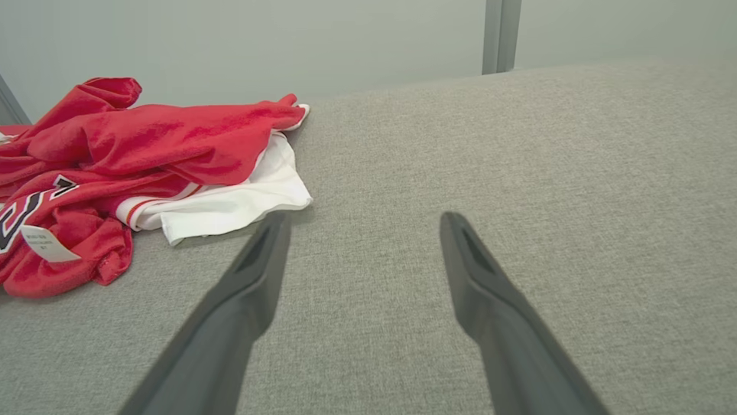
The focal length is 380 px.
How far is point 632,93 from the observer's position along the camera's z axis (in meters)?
0.34

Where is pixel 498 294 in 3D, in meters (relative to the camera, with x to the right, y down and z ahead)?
(0.028, 0.019, 0.082)

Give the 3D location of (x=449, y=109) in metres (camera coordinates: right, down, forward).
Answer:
(0.075, -0.092, 0.351)

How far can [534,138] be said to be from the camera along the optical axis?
29.6cm

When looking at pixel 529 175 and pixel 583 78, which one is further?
pixel 583 78

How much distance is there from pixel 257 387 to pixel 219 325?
121 mm

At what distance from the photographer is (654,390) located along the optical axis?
0.16 m

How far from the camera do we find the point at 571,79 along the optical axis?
0.37 meters

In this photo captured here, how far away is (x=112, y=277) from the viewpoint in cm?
23.0

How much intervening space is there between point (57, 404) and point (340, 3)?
1.991 ft

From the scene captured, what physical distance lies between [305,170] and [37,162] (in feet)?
0.67

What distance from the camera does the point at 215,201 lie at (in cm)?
25.5

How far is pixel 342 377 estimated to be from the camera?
0.574 feet

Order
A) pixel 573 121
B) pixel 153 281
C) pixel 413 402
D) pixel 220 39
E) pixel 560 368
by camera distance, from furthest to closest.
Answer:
pixel 220 39
pixel 573 121
pixel 153 281
pixel 413 402
pixel 560 368

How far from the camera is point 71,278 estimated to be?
22.0 centimetres

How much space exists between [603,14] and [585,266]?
2.115 ft

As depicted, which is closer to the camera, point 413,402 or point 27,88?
point 413,402

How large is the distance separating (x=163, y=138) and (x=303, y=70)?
43.6cm

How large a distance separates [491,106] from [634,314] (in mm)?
219

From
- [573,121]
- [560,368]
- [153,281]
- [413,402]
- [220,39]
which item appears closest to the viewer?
[560,368]

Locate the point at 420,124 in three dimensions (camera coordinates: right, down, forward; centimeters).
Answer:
(4.6, -7.4, 33.7)

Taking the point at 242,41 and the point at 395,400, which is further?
the point at 242,41

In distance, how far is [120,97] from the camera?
1.080 ft
